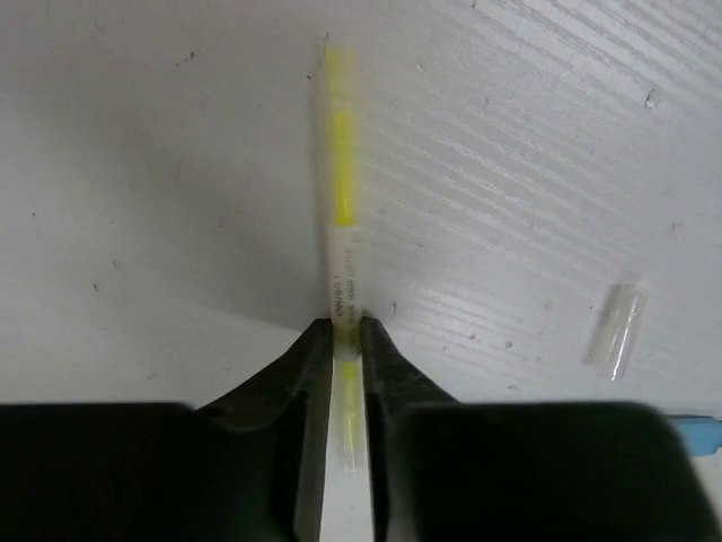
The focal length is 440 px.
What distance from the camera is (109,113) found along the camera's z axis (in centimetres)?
11.8

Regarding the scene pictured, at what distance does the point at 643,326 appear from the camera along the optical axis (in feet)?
0.495

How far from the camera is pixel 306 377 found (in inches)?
3.63

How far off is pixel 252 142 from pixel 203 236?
0.033 metres

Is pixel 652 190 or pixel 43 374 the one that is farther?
pixel 43 374

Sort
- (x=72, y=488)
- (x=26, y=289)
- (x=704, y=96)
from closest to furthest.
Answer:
1. (x=72, y=488)
2. (x=704, y=96)
3. (x=26, y=289)

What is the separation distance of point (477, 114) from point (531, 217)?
0.116ft

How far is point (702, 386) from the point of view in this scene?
163mm

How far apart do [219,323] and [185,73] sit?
0.077m

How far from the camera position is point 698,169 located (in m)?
0.126

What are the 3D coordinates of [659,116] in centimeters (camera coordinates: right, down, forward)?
(8.0, -4.4, 11.9)

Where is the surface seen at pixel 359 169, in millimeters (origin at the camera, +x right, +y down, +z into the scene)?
(-1, -30, 125)

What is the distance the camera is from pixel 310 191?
12.8cm

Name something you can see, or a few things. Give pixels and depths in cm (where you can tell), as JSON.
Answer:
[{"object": "small clear cap", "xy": [618, 330]}, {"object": "thin yellow pen", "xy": [339, 203], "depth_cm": 12.9}]

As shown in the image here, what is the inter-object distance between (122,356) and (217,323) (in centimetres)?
3.8

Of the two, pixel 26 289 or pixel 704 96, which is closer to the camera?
pixel 704 96

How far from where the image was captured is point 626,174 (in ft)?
0.414

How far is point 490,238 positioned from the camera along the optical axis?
13.5 cm
